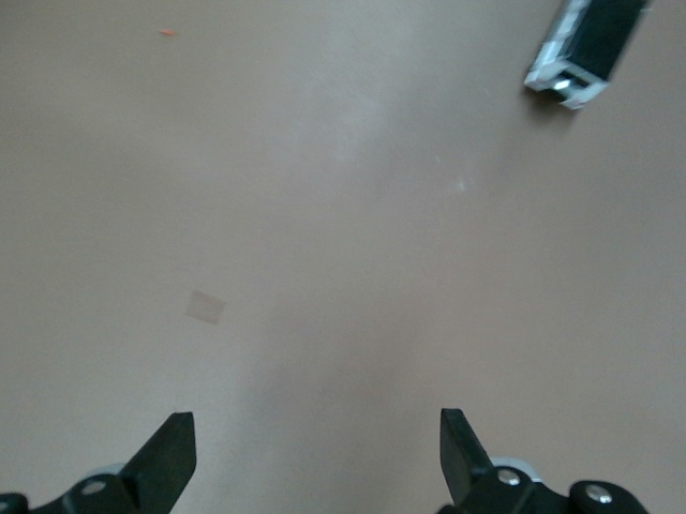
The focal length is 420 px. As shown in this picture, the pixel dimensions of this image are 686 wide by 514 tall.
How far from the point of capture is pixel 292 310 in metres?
0.358

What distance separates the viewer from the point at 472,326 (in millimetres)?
368

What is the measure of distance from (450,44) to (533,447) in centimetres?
36.6

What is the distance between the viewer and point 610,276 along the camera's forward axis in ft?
1.213

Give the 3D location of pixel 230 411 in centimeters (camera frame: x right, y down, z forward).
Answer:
(-10.1, 13.2, 36.4)

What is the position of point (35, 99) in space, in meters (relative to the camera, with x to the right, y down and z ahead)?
(-0.251, -0.131, 0.332)

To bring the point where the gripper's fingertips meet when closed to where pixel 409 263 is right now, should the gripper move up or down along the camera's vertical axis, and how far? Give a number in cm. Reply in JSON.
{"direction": "up", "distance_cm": 6.0}

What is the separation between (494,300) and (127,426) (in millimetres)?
341

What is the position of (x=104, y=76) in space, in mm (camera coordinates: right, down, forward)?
(-196, -150, 333)

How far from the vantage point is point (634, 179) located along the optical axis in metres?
0.363

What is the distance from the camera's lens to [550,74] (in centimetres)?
32.3

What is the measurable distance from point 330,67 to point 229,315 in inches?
8.82

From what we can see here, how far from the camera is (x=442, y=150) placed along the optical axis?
352mm

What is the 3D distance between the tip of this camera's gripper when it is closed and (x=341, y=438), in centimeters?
22.8

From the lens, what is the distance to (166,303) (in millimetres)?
352

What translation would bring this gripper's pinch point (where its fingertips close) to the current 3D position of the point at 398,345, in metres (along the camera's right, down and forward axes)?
(0.056, 0.011, 0.202)

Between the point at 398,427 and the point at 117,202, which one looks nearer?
the point at 117,202

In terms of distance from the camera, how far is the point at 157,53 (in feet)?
1.094

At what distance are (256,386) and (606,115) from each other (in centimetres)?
38.4

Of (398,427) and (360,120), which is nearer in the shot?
(360,120)

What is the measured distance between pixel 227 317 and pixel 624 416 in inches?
14.72

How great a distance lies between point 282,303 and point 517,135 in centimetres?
24.8

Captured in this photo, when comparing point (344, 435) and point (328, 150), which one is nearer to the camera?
point (328, 150)

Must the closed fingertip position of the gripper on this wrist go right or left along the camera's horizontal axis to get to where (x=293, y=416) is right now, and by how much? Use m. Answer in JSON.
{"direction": "left", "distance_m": 0.037}

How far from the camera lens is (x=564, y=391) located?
0.378 m
